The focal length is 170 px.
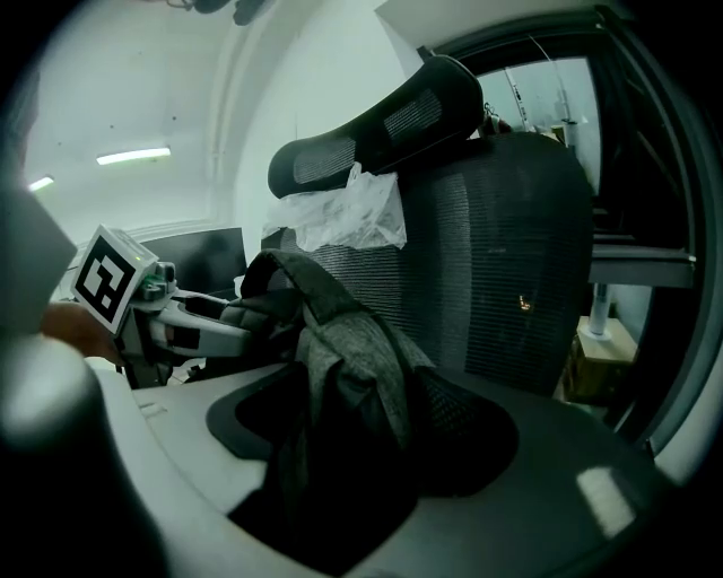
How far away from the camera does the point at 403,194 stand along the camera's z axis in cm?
24.2

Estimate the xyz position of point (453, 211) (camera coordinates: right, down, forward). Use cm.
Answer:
(12.6, -9.8, 20.3)

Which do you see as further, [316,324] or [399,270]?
[399,270]

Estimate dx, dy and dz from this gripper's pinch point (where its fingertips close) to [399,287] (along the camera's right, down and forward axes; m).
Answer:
(0.072, -0.048, 0.170)

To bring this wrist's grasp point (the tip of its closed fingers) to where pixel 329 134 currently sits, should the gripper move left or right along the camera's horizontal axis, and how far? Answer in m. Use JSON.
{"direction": "left", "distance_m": 0.050}

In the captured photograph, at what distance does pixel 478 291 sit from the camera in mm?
203

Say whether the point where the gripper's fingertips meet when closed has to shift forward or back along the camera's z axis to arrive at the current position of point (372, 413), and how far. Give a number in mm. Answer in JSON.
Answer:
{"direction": "back", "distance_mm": 29}

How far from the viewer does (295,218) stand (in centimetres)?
29.4

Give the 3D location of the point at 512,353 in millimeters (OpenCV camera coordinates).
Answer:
(212, 97, 181)

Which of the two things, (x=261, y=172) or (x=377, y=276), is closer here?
(x=377, y=276)

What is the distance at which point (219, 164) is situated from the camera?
7.135 ft

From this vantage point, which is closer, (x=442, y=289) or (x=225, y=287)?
(x=442, y=289)

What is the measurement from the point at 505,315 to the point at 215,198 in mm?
4514

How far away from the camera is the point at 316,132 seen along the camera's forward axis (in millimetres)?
493

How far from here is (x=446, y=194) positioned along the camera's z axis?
0.666 ft

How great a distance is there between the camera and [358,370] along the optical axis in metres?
0.082

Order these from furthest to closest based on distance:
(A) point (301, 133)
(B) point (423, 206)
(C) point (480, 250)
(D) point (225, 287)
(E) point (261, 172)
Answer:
(E) point (261, 172), (D) point (225, 287), (A) point (301, 133), (B) point (423, 206), (C) point (480, 250)

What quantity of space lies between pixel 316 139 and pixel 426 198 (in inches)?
9.23

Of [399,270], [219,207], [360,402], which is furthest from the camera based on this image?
[219,207]

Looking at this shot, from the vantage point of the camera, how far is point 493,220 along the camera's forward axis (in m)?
0.172

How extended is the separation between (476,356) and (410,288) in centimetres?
14.7

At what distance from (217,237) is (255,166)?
86.9cm

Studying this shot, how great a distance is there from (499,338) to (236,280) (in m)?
1.116

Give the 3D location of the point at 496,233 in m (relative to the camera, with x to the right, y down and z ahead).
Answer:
(0.168, -0.063, 0.173)

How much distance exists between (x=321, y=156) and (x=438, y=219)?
238mm

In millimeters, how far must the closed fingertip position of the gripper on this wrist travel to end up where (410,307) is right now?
189

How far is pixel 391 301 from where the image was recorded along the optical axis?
0.952ft
